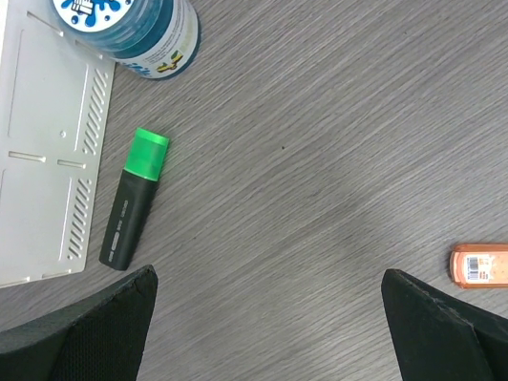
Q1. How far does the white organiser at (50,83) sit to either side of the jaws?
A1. Left by 0.141 m

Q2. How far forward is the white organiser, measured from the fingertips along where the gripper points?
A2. Around 0.139 m

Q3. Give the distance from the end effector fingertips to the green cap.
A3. Around 0.162 m

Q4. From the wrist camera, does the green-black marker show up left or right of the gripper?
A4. Left

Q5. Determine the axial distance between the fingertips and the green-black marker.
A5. Around 0.120 m

